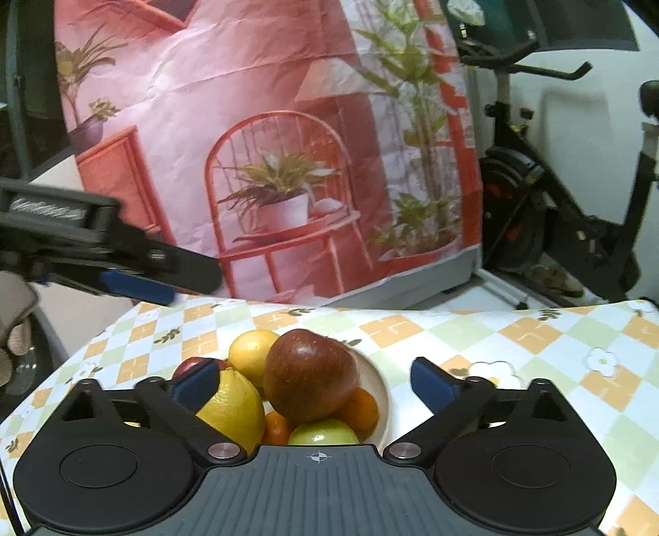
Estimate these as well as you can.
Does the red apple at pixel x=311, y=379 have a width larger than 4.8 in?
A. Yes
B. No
B
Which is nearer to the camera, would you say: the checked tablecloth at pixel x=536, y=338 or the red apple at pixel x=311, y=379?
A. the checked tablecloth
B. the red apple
B
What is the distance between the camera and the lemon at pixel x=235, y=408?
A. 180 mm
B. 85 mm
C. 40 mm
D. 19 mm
A
